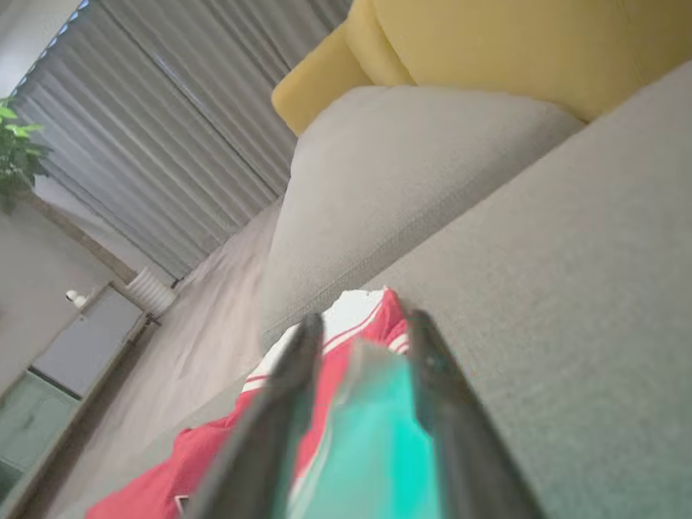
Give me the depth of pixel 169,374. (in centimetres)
190.0
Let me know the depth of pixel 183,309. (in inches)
112.8
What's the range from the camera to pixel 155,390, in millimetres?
1866
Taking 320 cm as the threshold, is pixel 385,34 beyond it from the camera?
no
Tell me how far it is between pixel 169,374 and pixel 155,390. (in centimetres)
10.0
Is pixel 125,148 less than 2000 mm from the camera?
no
